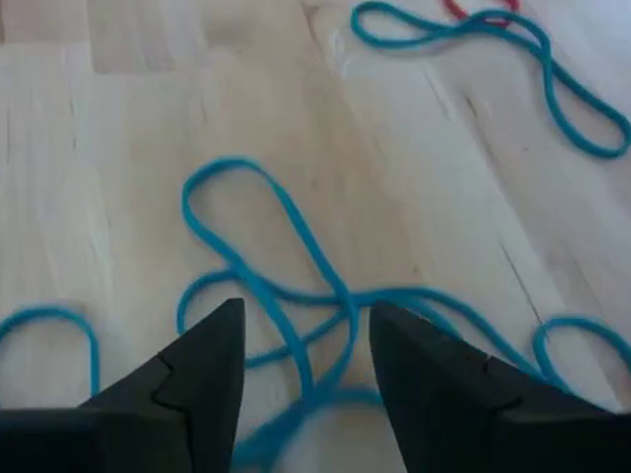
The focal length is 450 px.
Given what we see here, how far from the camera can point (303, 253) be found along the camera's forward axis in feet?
0.44

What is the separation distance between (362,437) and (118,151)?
11.2 cm

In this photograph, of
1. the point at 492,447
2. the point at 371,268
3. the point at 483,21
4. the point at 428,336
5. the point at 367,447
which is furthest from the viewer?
the point at 483,21

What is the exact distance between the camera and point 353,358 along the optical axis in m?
0.12

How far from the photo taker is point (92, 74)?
0.15m

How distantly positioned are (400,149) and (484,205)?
0.04m

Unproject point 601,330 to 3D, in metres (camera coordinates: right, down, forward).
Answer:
(0.086, 0.029, 0.143)

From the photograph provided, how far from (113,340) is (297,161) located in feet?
0.27

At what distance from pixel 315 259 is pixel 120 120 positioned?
0.265 feet

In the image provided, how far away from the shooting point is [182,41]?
0.551 ft

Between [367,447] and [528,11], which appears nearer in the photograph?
[367,447]

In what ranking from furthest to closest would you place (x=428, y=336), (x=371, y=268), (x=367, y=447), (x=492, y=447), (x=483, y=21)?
(x=483, y=21), (x=371, y=268), (x=367, y=447), (x=428, y=336), (x=492, y=447)

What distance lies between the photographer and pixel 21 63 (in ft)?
0.48

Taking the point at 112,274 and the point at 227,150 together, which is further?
the point at 227,150

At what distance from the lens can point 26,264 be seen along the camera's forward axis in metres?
0.12

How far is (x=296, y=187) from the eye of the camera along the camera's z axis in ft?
0.48

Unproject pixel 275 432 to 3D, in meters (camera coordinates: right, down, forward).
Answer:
(-0.010, 0.049, 0.110)

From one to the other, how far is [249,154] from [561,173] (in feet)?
0.38

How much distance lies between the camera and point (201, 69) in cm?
16.3

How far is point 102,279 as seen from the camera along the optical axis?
0.387 ft

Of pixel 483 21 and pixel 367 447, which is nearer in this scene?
pixel 367 447

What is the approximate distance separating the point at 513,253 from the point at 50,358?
0.464 ft

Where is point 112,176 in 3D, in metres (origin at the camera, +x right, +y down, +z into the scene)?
(-0.064, -0.019, 0.134)
